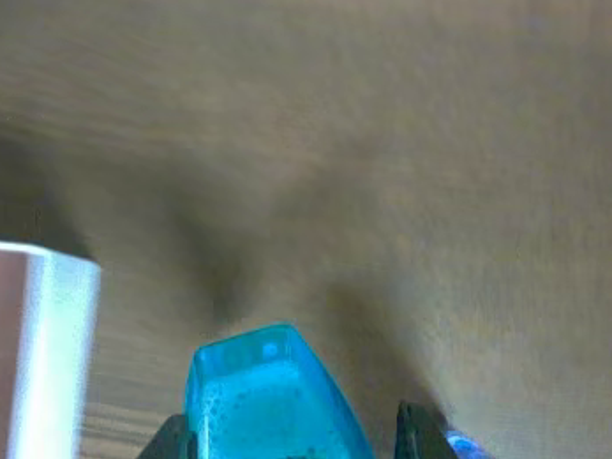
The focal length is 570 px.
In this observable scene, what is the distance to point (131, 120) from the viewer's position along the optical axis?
30.7cm

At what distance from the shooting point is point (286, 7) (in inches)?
12.91

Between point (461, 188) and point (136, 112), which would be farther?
point (461, 188)

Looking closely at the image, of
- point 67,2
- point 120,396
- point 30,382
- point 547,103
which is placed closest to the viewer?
point 30,382

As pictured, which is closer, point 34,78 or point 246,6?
point 34,78

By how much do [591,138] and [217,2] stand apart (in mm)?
230

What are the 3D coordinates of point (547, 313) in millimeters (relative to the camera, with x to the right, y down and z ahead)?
(134, 47, 329)

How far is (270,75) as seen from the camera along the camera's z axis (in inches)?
12.67

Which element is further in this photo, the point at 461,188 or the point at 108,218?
the point at 461,188

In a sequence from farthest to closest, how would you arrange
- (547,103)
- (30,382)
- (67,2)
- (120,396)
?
(547,103), (67,2), (120,396), (30,382)

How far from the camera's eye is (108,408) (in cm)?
28.8

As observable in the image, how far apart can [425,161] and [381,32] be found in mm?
79

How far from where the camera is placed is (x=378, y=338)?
1.028 feet

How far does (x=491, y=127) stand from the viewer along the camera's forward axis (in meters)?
0.337

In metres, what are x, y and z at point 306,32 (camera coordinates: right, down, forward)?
(-0.001, -0.112, 0.328)

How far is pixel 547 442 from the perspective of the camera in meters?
0.320

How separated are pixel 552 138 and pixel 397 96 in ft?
0.309

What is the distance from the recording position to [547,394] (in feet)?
1.061

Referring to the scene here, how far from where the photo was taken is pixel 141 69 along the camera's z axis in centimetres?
31.1

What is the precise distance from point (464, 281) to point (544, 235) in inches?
2.14

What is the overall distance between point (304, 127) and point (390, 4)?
91 millimetres

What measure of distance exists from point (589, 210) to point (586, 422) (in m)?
0.119

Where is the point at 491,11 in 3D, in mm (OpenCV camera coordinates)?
(108, -128, 346)
